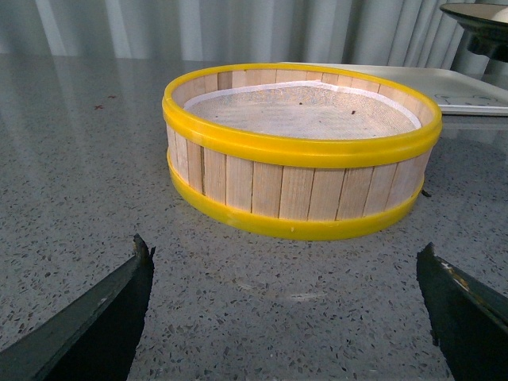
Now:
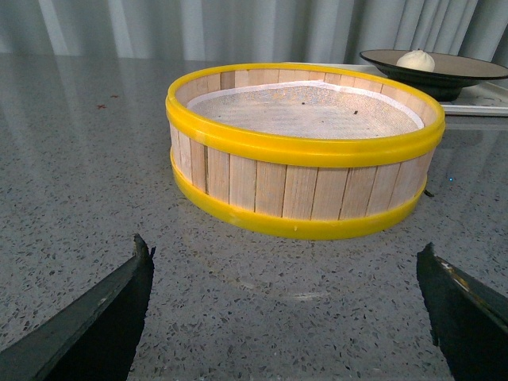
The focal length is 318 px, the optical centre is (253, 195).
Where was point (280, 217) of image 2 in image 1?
[277, 218]
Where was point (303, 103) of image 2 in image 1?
[301, 103]
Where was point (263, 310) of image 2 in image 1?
[260, 312]
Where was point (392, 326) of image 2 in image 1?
[389, 327]
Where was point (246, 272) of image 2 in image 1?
[243, 273]
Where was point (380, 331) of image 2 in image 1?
[377, 332]
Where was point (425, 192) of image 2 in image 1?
[422, 192]
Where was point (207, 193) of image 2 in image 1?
[204, 194]
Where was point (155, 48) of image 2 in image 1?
[153, 48]
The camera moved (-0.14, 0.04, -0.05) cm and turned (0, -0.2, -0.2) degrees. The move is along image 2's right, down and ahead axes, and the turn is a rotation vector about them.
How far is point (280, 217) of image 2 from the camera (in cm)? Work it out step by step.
Match in image 1: (277, 218)
Lens distortion: small
Corrected for the turn = (277, 218) rotated by (0, 0.2, 0.2) degrees = (278, 218)
Disparity in x = 278 − 280 = -2 px, too small to triangulate
Depth by eye ≈ 19.5 cm
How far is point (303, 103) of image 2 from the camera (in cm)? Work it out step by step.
Match in image 1: (301, 103)
Lens distortion: small
Corrected for the turn = (301, 103) rotated by (0, 0.2, 0.2) degrees = (302, 103)
Disparity in x = 302 − 303 = -1 px, too small to triangulate
Depth by eye ≈ 34.9 cm
